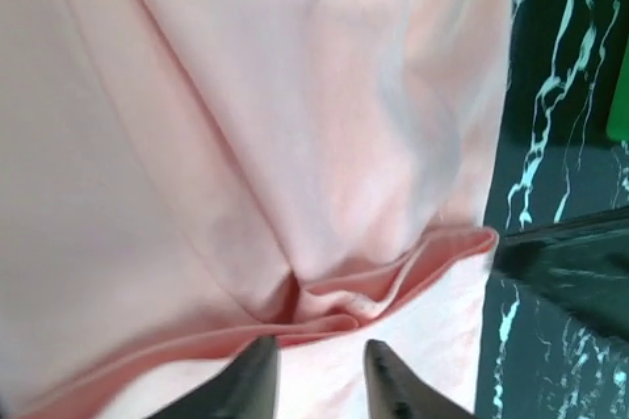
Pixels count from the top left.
- How far forward is the pink cloth @ column 172, row 163, measured from the fingertips along where the gripper points? (in centimetres) Number only.
= 4.9
- gripper axis vs the pink cloth @ column 172, row 163: inside 2 centimeters? Yes or no?
= no
